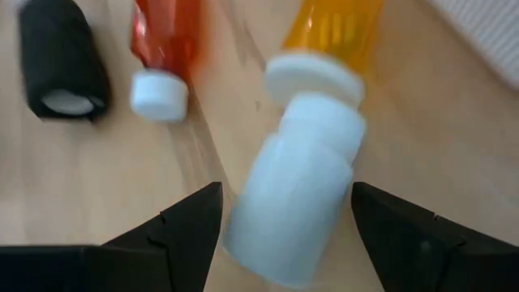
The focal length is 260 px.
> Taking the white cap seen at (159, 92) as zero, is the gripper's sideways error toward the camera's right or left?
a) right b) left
a
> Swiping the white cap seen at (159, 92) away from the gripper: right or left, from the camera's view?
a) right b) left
b
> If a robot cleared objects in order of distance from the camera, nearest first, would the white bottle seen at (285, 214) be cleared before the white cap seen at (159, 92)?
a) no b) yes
b
